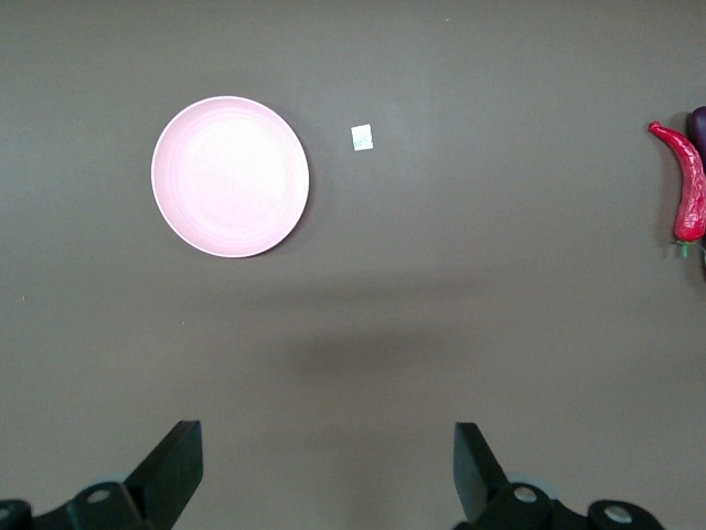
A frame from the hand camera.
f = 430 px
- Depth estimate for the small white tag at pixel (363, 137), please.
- ~21.5 inches.
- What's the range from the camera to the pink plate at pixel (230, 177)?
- ~21.7 inches.
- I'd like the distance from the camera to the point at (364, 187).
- ~21.9 inches.
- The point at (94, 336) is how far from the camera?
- ~23.4 inches.
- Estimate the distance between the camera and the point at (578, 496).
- ~24.6 inches.
